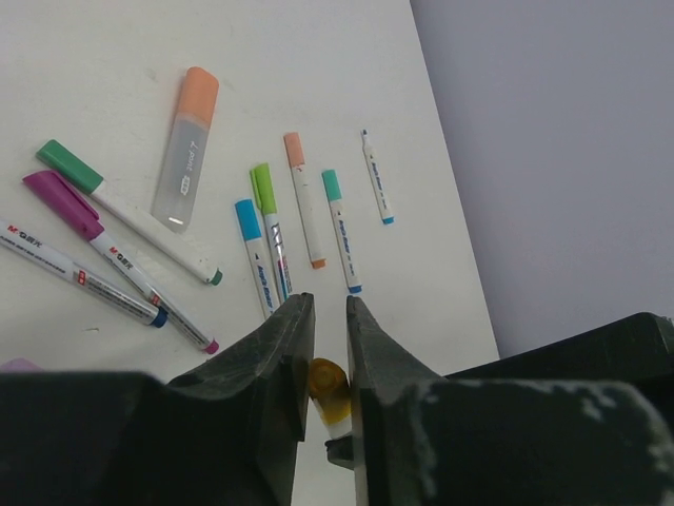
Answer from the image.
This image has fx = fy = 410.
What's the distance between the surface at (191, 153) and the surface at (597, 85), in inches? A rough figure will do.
Around 23 inches.
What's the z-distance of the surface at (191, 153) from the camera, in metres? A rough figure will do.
Around 0.27 metres.
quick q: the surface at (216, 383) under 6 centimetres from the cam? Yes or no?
No.
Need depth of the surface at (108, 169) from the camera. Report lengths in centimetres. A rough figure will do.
Around 24 centimetres.
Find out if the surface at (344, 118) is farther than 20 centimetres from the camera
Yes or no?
Yes.
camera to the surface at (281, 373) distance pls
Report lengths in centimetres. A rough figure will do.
Around 8 centimetres.
